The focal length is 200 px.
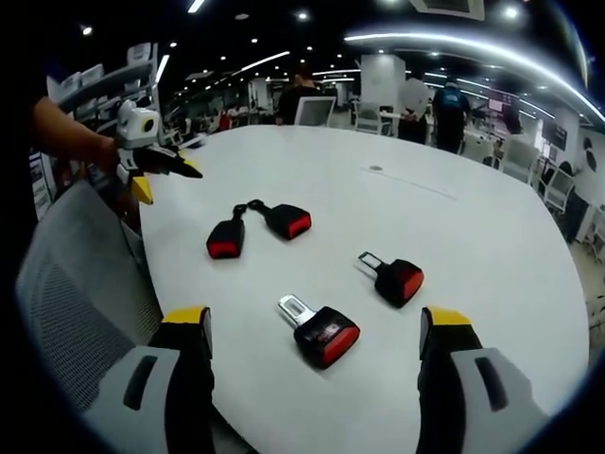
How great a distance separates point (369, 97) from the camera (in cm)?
431.9

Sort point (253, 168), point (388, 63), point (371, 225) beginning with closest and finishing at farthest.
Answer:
1. point (371, 225)
2. point (253, 168)
3. point (388, 63)

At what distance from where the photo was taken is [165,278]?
243 millimetres

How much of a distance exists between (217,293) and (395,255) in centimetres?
24.8

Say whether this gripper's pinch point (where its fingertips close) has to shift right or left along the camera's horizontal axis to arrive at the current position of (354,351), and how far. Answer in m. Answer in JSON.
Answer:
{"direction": "right", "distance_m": 0.041}

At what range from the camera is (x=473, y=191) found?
435 mm

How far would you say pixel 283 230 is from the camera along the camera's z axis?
30.3 cm

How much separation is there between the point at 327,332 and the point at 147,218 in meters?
0.51

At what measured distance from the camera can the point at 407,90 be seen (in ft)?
6.30

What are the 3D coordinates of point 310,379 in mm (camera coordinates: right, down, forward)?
(2, 141, 141)

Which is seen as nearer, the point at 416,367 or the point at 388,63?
the point at 416,367

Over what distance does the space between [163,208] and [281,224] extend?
0.38 metres

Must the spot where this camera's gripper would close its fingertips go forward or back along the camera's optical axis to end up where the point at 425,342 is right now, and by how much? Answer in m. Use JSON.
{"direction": "back", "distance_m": 0.050}

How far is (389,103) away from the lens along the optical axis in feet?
13.25

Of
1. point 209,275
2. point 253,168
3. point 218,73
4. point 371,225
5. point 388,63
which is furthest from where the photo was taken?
point 218,73

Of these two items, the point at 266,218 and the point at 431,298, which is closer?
the point at 431,298

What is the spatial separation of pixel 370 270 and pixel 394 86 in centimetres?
527.9

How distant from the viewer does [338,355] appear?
0.15m

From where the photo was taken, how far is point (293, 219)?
0.30 metres

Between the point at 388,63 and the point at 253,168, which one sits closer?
the point at 253,168

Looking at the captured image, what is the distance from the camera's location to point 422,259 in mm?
254

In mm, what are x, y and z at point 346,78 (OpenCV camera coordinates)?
(1065, -4094, 4497)

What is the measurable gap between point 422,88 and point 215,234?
9.185ft

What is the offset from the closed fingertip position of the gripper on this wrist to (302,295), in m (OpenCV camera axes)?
(-0.012, 0.022, 0.099)

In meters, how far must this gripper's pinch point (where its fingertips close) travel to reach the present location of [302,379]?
0.08

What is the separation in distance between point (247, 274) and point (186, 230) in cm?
19.6

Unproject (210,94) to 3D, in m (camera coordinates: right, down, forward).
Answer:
(-3.192, -4.216, 4.906)
